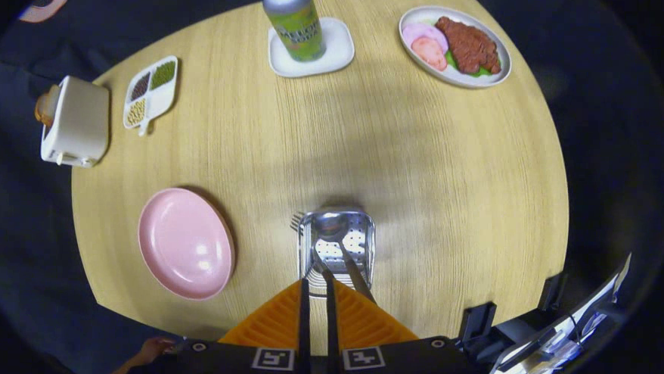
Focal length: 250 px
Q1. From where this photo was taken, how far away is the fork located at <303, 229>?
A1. The fork located at <303, 229> sits 12 inches from the camera.

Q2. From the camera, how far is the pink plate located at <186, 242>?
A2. From where the picture was taken, the pink plate located at <186, 242> is about 14 inches away.

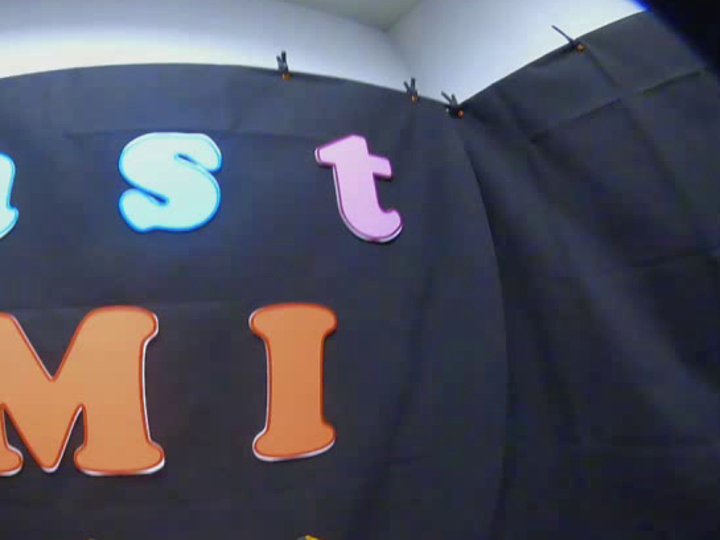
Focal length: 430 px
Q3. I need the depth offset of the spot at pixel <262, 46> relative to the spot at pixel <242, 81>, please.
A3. The spot at pixel <262, 46> is more remote from the camera than the spot at pixel <242, 81> by 7 inches.

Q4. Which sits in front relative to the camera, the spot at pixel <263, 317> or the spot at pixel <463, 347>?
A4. Between the spot at pixel <463, 347> and the spot at pixel <263, 317>, the nearer to the camera turns out to be the spot at pixel <263, 317>.

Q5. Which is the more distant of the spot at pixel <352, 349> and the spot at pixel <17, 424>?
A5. Comparing the spot at pixel <17, 424> and the spot at pixel <352, 349>, the more distant object is the spot at pixel <352, 349>.

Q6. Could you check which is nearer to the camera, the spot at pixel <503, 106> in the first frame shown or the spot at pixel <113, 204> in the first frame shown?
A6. Looking at the spot at pixel <503, 106> in the first frame shown and the spot at pixel <113, 204> in the first frame shown, what sits nearer the lens is the spot at pixel <503, 106> in the first frame shown.

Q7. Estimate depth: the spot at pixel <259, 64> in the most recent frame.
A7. Along the camera's viewing axis, the spot at pixel <259, 64> in the most recent frame is 42 inches out.

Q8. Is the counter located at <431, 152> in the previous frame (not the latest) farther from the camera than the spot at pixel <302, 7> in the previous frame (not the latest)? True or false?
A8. true

